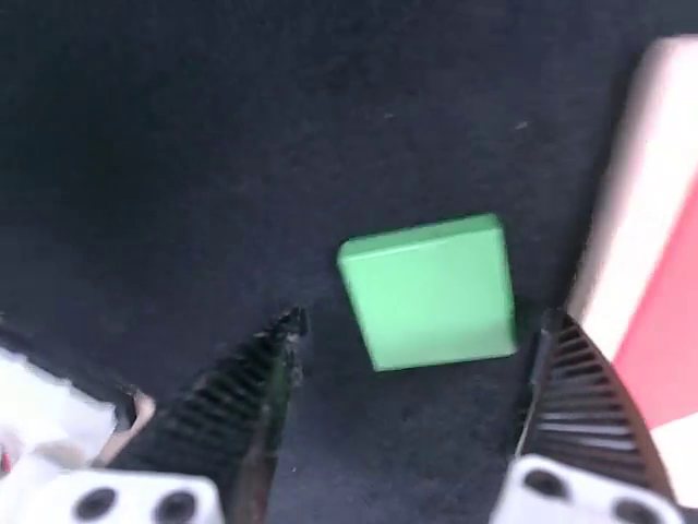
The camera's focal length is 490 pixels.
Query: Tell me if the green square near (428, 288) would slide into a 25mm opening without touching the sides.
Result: No.
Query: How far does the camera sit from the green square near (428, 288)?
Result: 115mm.
